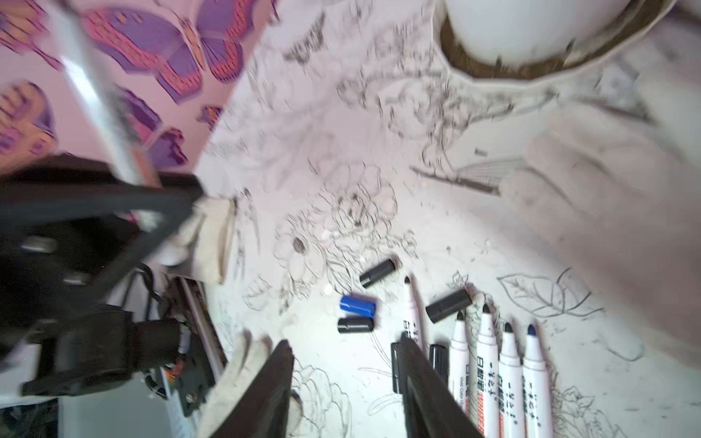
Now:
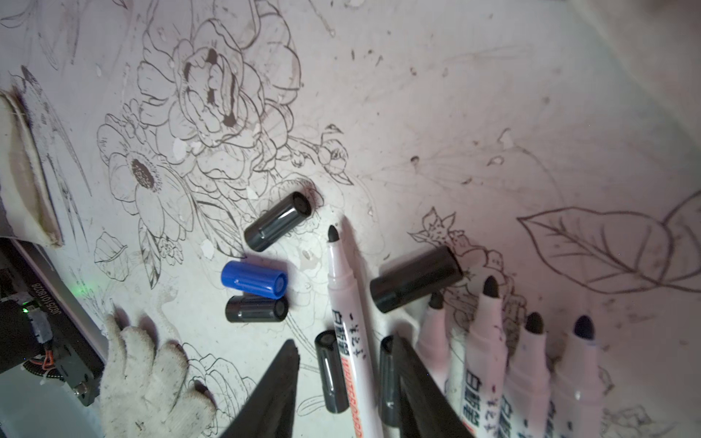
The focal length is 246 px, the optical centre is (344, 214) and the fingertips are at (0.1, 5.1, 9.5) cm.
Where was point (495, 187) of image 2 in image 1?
[485, 263]
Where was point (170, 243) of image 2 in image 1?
[304, 285]
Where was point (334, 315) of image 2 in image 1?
[405, 324]
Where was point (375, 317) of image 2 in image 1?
[427, 327]
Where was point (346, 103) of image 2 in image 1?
[417, 222]
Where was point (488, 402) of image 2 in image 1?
[489, 374]
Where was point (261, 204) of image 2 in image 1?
[367, 265]
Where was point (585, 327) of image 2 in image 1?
[531, 329]
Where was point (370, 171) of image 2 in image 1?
[427, 252]
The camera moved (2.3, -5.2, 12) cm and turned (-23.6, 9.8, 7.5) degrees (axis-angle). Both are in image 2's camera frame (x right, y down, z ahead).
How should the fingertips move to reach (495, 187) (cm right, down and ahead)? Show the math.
In image 1: (485, 263)
Lens distortion: small
Without the rotation = (485, 263) rotated by (23.6, -9.8, -7.5) degrees = (434, 145)
Parallax in x = 434 − 495 = -61 px
Pixels from centre = 434 − 344 = 90 px
Depth = (focal length × move right − pixels from centre × move ahead) / parallax = (246 × 2.3 − 90 × 12) / (-61) = (565.8 − 1080) / (-61) = -514.2 / (-61) = 8.4 cm
Right of the camera = (x − centre x) × depth / focal length = (495 − 344) × 8.4 / 246 = 5.2 cm
Down from the camera = (y − centre y) × depth / focal length = (187 − 214) × 8.4 / 246 = -0.9 cm
From the fingertips = (right, down, depth) − fingertips = (5.2, -0.9, 8.4) − (0.1, 5.1, 9.5) = (5.1, -6.0, -1.1) cm
Would the fingertips close on that exact spot? no
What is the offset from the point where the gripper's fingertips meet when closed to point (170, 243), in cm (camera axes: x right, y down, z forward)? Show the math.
In image 1: (304, 285)
Lens distortion: small
Without the rotation = (304, 285) rotated by (23.6, -9.8, -7.5) degrees = (264, 190)
Parallax in x = 264 − 170 = 94 px
Pixels from centre = 264 − 344 = -80 px
Depth = (focal length × move right − pixels from centre × move ahead) / parallax = (246 × 2.3 − (-80) × 12) / 94 = (565.8 − (-960)) / 94 = 1525.8 / 94 = 16.2 cm
Right of the camera = (x − centre x) × depth / focal length = (170 − 344) × 16.2 / 246 = -11.5 cm
Down from the camera = (y − centre y) × depth / focal length = (243 − 214) × 16.2 / 246 = 1.9 cm
From the fingertips = (right, down, depth) − fingertips = (-11.5, 1.9, 16.2) − (0.1, 5.1, 9.5) = (-11.6, -3.2, 6.7) cm
Would the fingertips close on that exact spot? no
